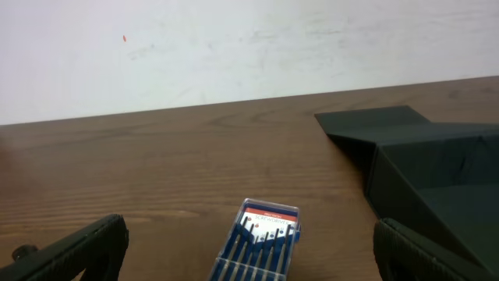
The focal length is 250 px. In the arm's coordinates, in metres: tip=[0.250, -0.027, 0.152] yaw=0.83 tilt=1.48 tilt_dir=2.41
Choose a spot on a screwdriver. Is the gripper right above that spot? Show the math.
Screwdriver: at (236, 242)
Spot straight below the gripper: below the picture
Gap right in the picture: about -0.026 m
Gap up in the picture: about 0.112 m
Picture right, in the arm's axes = (cos(yaw), sin(yaw)) = (cos(0.83), sin(0.83)) = (0.675, 0.738)
Picture up, in the arm's axes = (-sin(yaw), cos(yaw)) = (-0.738, 0.675)
Move = gap right * picture right + gap up * picture up = -0.026 * (0.675, 0.738) + 0.112 * (-0.738, 0.675) = (-0.100, 0.056) m
New position = tip + move = (0.250, -0.027) + (-0.100, 0.056) = (0.150, 0.029) m
Length of the move = sqrt((-0.100)^2 + 0.056^2) = 0.115 m
Lined up (within 0.02 m)? 0.115 >= 0.02, so no
